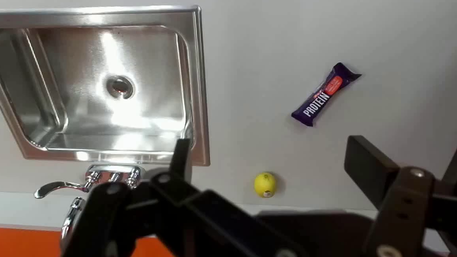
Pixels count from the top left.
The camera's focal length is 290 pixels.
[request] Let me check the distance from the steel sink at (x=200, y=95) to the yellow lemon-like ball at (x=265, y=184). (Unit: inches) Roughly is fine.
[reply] Around 10 inches, point to point.
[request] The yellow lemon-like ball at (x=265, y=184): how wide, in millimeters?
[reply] It's about 55 millimeters across.
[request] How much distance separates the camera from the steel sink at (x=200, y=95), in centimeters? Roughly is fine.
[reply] I'd say 60 centimeters.
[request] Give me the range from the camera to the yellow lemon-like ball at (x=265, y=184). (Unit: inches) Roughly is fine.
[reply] Close to 26 inches.
